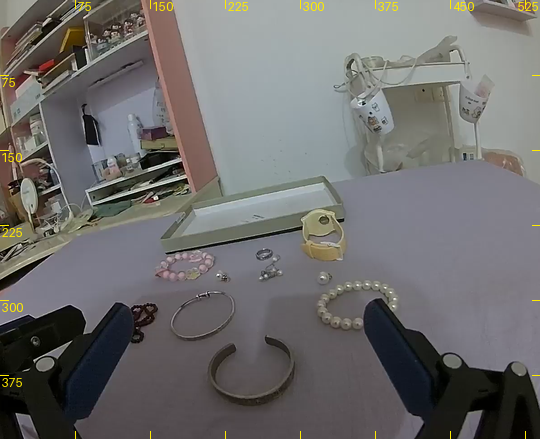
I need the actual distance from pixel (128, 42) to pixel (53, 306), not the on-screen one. 829 millimetres
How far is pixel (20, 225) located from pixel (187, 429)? 1313 millimetres
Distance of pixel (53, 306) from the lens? 333 millimetres
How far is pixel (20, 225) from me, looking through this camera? 889 millimetres
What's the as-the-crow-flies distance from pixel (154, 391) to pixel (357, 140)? 1020 millimetres
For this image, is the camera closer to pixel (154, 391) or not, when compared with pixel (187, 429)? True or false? false
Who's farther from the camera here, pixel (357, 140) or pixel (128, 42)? pixel (357, 140)
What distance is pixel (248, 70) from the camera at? 939 millimetres
